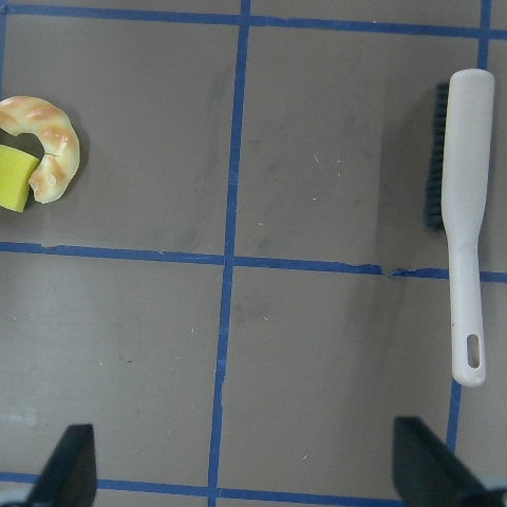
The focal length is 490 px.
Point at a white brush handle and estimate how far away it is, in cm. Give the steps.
Pixel: (472, 85)
Edge pixels: (460, 383), (470, 70)
Size in pixels = √((470 - 460)² + (383 - 70)²) = 313 px
Real size ≈ 27.3 cm
Depth = focal length · real size / size in pixels = 490 · 27.3 / 313 = 42.7 cm
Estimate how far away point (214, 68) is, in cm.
48.3
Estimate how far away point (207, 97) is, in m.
0.484
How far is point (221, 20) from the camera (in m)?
0.481
